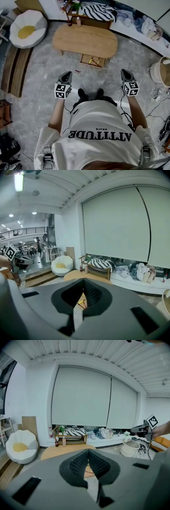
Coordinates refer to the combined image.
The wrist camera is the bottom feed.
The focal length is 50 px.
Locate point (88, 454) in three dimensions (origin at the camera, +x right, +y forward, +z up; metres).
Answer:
(0.007, 0.103, -0.065)

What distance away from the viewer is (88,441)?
147.3 centimetres

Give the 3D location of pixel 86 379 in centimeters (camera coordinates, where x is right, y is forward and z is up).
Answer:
(2.3, 117.5, 135.8)

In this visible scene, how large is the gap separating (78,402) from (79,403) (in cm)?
4.6

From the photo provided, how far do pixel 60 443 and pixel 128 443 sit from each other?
201.7cm

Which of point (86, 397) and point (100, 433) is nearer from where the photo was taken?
point (86, 397)

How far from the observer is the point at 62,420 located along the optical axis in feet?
4.519

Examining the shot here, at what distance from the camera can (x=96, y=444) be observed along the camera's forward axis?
5.067ft

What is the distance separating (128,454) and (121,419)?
1.319 m

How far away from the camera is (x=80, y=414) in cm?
142.0

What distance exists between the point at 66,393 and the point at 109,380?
58.70 inches

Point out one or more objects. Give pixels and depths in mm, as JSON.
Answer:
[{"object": "table", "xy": [53, 451], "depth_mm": 777}]

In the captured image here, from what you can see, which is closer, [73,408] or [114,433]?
[73,408]

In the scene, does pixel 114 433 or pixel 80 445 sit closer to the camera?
pixel 80 445

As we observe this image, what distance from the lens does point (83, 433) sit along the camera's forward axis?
1.044 meters

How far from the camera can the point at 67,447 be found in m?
0.944

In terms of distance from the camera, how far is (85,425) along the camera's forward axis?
1530 millimetres

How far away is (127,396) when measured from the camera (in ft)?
5.039
